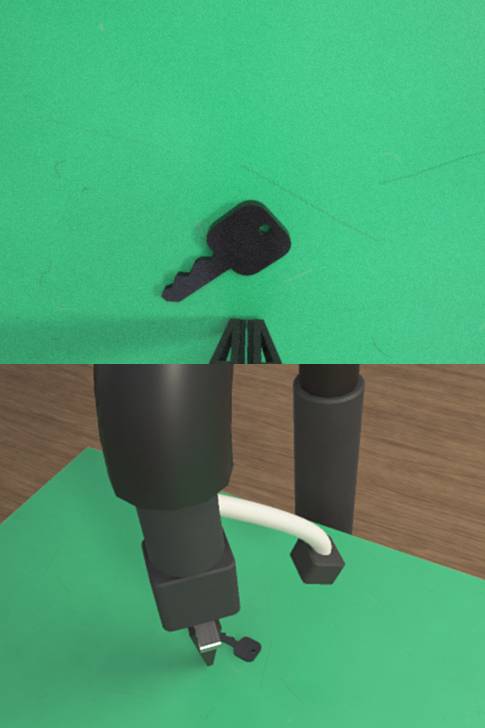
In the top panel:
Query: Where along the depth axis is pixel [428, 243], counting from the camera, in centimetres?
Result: 9.7 centimetres
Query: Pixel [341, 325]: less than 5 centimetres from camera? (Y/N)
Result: N
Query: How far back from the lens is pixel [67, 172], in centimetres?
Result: 9.1 centimetres
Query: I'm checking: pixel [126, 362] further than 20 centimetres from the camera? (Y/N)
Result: N
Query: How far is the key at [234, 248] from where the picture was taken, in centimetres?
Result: 9.6 centimetres
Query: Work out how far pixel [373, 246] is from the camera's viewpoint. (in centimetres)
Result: 9.8 centimetres
